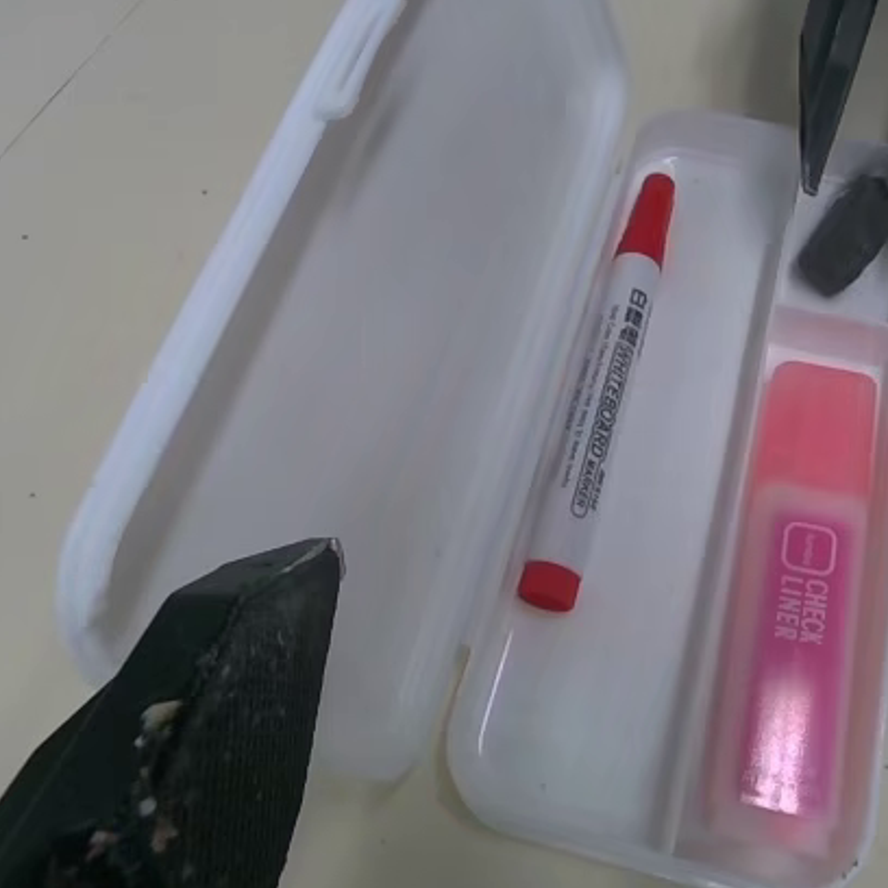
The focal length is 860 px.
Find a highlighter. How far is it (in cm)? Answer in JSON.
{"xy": [795, 586], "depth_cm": 18.5}
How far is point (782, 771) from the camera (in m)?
0.174
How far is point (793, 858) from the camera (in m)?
0.171
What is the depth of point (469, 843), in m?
0.176
